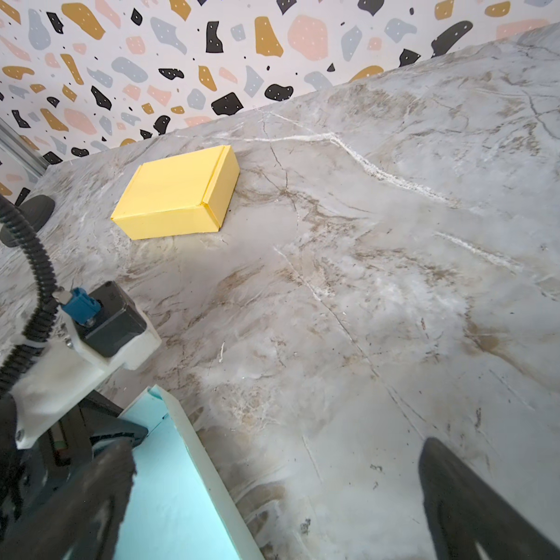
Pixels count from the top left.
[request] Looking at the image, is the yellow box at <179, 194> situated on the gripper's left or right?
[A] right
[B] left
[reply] [B]
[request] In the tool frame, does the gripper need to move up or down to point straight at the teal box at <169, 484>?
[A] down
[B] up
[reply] [A]
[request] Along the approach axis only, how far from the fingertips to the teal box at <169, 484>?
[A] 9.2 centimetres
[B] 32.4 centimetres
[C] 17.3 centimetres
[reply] [A]
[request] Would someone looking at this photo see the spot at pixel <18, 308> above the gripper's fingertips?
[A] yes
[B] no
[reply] [A]
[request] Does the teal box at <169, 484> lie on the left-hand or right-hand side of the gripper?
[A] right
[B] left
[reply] [B]
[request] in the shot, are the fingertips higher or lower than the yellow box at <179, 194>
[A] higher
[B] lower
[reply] [B]
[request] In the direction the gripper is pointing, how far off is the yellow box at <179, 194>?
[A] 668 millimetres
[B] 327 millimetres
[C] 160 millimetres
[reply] [B]
